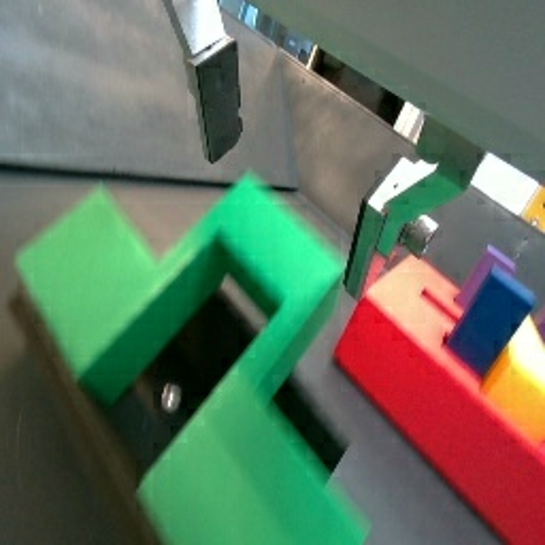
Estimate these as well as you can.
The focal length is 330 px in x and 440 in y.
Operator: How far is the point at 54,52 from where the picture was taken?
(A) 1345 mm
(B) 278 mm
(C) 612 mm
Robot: B
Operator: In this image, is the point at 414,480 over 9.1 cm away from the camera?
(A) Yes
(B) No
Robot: A
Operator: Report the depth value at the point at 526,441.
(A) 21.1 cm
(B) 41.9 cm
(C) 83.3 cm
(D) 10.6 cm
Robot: A
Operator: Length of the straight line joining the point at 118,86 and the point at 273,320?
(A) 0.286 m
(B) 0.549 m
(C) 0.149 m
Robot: A
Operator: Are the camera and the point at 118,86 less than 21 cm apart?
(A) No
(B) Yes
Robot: A
